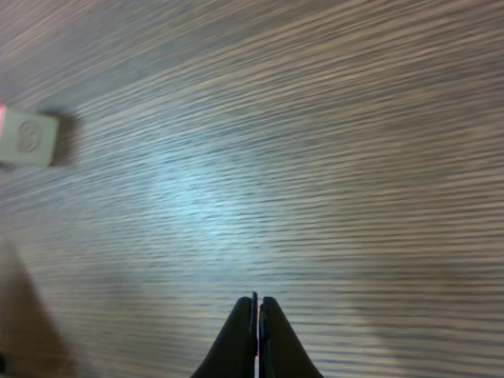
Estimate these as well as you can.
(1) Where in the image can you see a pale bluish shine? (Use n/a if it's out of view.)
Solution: (x=197, y=199)
